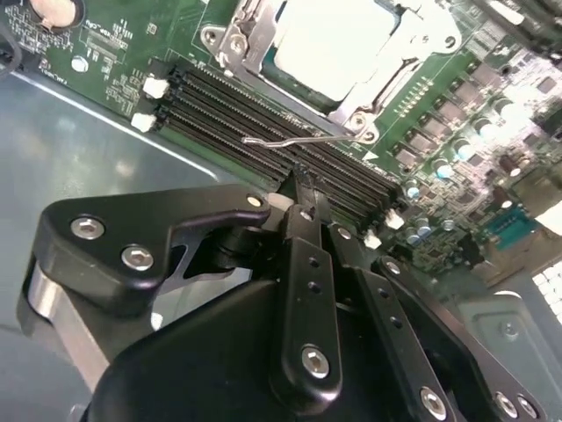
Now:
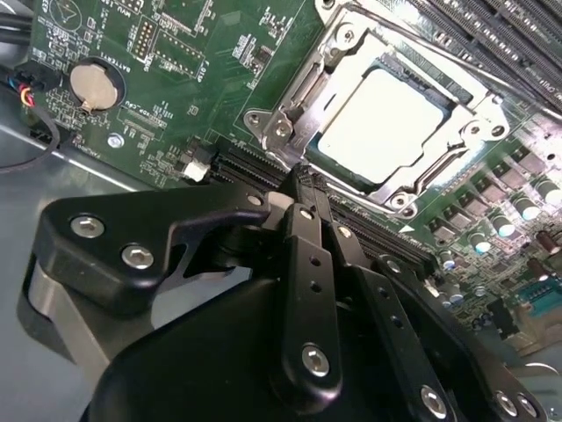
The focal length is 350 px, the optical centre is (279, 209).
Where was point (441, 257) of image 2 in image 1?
[406, 186]
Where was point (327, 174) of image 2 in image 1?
[286, 93]
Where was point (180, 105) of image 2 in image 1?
[138, 24]
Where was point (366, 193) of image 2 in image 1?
[325, 114]
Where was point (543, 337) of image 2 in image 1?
[509, 266]
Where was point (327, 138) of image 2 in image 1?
[282, 53]
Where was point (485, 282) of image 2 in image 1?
[453, 215]
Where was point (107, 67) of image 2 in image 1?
out of view
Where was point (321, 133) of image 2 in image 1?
[276, 47]
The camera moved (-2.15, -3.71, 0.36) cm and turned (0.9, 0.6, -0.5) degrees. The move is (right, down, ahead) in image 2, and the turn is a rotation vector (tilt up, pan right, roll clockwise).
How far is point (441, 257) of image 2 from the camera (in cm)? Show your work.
Match in image 1: (406, 186)
Lens distortion: small
Without the rotation = (406, 186) rotated by (-0.9, -0.6, 0.5) degrees = (402, 193)
Shift in y = 193 - 257 = -64 px
Pixels from centre = 193 - 209 = -16 px
Depth = (focal length * move down - pixels from centre * move ahead) / shift = (350 * (-3.71) - (-16) * 0.36) / (-64) = (-1298.5 - (-5.76)) / (-64) = -1292.74 / (-64) = 20.2 cm
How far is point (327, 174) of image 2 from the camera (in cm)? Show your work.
Match in image 1: (286, 93)
Lens distortion: small
Without the rotation = (286, 93) rotated by (-0.9, -0.6, 0.5) degrees = (283, 99)
Shift in y = 99 - 174 = -75 px
Pixels from centre = 99 - 209 = -110 px
Depth = (focal length * move down - pixels from centre * move ahead) / shift = (350 * (-3.71) - (-110) * 0.36) / (-75) = (-1298.5 - (-39.6)) / (-75) = -1258.9 / (-75) = 16.8 cm
